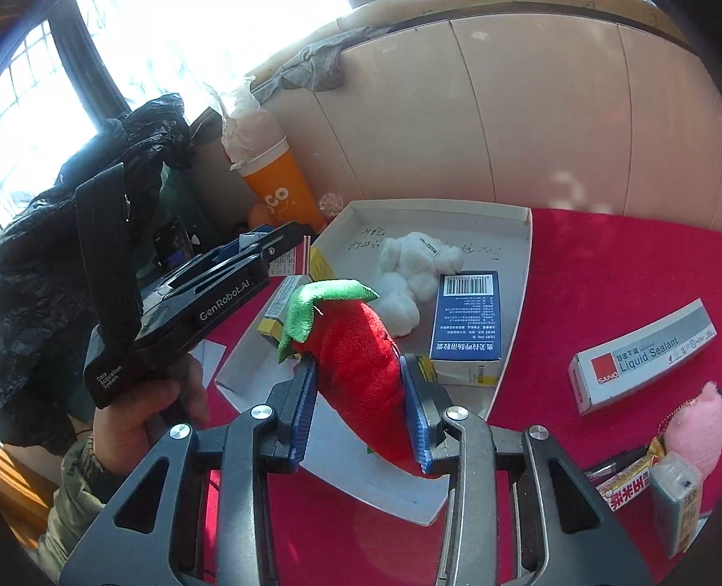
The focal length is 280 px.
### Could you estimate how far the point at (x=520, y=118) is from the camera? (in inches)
Estimated at 8.9 inches.

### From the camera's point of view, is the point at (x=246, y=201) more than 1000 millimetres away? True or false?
false

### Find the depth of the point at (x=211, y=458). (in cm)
6.1 centimetres from the camera.

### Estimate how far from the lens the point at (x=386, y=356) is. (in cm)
Approximately 10.5 centimetres.

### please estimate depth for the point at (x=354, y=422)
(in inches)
Close to 4.0 inches.

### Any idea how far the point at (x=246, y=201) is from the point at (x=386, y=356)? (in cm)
Straight line: 52.1 centimetres.

